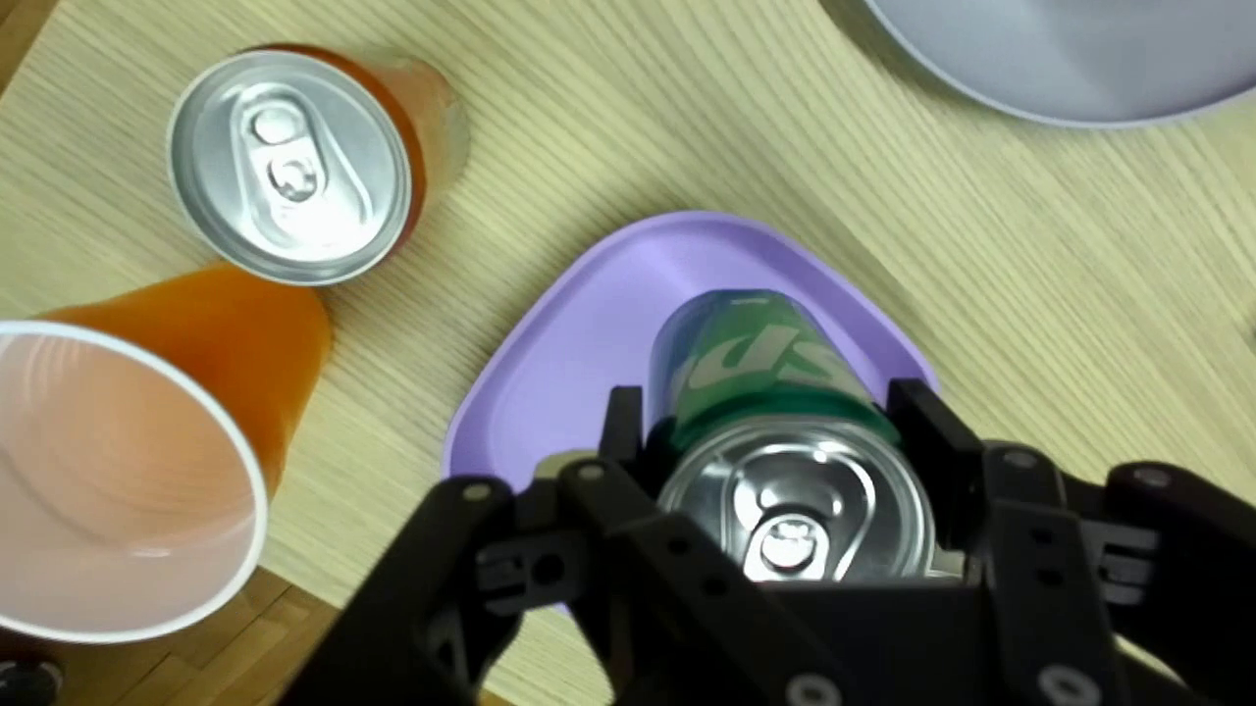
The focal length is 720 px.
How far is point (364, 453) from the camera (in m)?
0.32
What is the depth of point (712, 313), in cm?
19.2
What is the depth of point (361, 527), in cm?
33.0
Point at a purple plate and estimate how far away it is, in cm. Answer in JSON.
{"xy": [573, 351], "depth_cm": 29.9}
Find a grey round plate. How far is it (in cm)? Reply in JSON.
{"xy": [1071, 62], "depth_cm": 26.9}
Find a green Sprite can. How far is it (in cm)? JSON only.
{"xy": [796, 483], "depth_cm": 13.6}
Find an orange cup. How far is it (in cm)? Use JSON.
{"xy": [145, 503], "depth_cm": 22.7}
